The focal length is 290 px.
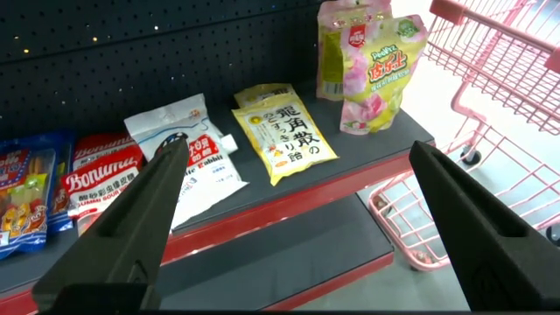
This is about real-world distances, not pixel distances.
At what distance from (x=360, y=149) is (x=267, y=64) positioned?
271 millimetres

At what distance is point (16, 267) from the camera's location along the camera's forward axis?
0.389m

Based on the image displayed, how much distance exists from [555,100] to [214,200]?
0.522 meters

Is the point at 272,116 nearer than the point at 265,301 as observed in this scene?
Yes

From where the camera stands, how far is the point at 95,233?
0.077 metres

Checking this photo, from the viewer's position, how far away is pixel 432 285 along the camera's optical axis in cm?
84.5

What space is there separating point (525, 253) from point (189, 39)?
1.825 feet

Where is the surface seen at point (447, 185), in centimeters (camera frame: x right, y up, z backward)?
(5.8, -0.8, -9.8)

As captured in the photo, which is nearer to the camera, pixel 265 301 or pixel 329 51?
pixel 329 51

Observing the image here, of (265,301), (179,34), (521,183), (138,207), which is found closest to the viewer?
(138,207)

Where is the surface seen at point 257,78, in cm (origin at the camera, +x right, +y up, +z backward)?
(-4.4, 18.8, -63.4)

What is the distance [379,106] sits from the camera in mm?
520

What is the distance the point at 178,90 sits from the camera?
1.899 ft

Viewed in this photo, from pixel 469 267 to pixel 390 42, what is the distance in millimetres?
475

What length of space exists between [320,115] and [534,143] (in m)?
1.294

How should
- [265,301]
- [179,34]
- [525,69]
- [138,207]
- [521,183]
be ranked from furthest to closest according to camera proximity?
[521,183]
[265,301]
[179,34]
[525,69]
[138,207]

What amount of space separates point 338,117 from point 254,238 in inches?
17.36

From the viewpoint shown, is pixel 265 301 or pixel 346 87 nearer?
pixel 346 87

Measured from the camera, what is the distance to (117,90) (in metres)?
0.530

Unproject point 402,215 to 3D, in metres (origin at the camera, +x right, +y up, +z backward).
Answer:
(0.420, -0.176, -0.956)

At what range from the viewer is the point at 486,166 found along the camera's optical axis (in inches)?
46.78

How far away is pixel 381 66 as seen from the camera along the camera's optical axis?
483 mm

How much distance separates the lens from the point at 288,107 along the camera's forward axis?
22.66 inches
